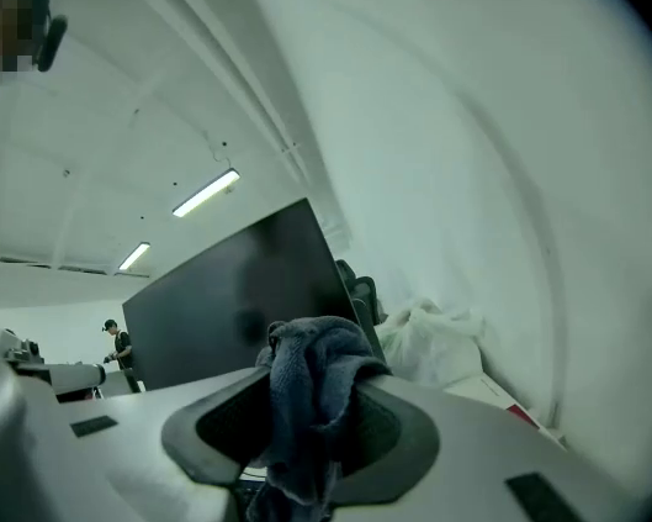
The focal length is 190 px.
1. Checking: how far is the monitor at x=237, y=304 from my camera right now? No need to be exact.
I'd estimate 32cm.
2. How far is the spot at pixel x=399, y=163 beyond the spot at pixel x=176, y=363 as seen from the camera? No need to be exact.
16cm behind.
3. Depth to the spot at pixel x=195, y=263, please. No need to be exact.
34cm, roughly.
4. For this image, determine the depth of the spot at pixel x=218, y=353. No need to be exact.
It's about 31cm away.
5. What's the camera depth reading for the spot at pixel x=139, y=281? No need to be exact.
I'd say 361cm.
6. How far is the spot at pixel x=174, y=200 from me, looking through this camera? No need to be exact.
It's roughly 260cm from the lens.
